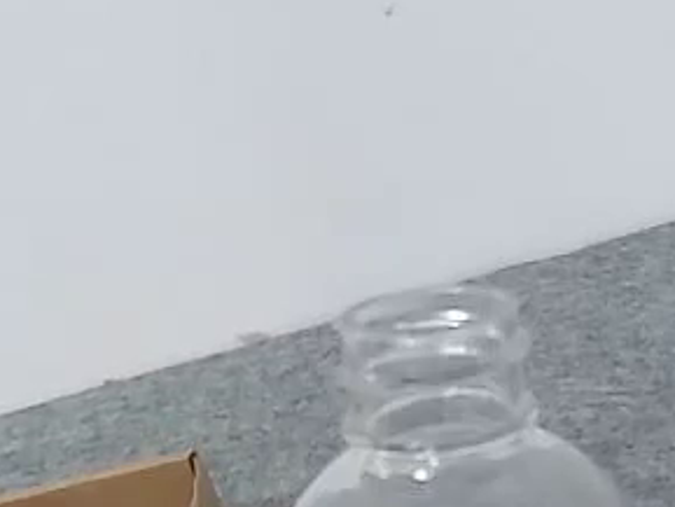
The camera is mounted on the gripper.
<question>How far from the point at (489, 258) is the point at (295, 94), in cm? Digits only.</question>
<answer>11.4</answer>
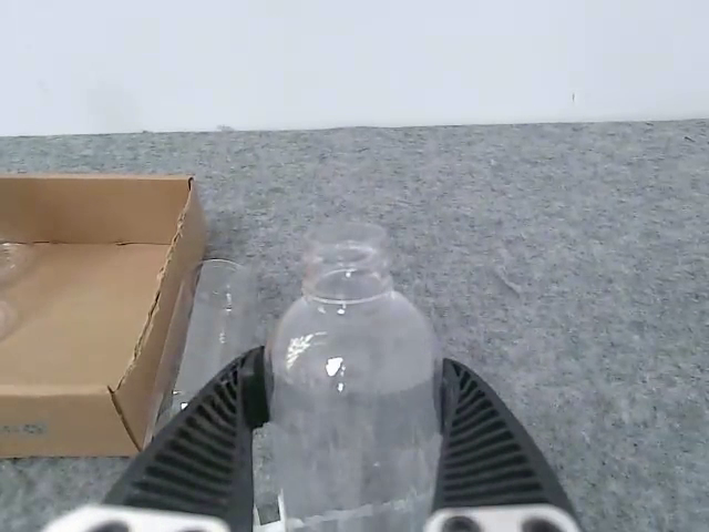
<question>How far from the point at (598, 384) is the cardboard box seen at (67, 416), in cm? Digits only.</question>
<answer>26.5</answer>
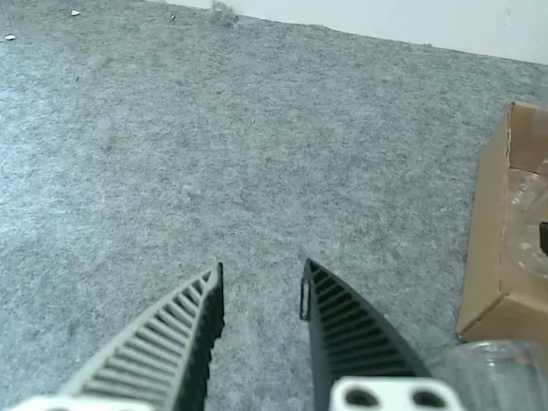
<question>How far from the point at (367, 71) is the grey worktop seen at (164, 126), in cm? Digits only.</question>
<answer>19.1</answer>
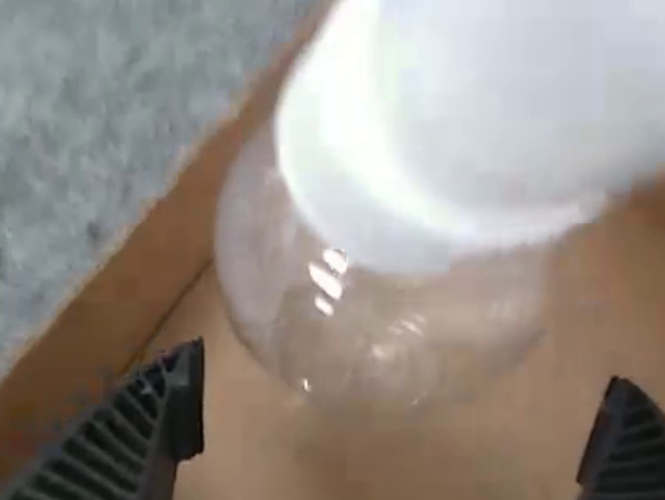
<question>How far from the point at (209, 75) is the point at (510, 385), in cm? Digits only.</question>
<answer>12.0</answer>
